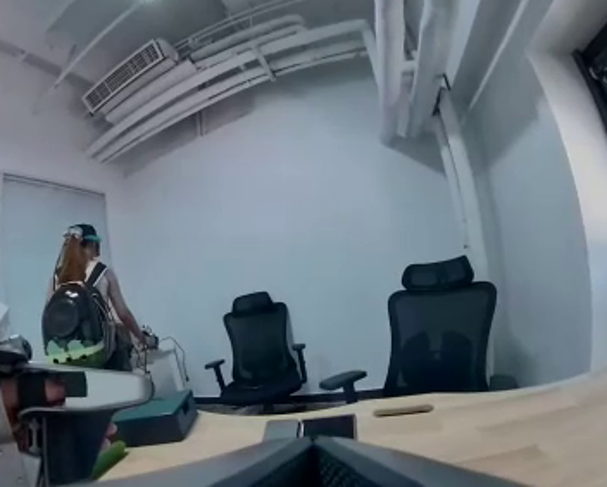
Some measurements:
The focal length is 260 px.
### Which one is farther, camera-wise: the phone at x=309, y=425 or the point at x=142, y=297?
The point at x=142, y=297

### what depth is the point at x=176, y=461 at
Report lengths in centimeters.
32.4 centimeters

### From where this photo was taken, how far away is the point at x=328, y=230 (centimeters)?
192.5 centimeters

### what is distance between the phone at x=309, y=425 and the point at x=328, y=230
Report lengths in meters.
1.706 meters

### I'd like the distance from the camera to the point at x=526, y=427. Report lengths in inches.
9.6 inches

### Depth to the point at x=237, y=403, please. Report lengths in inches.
48.5 inches

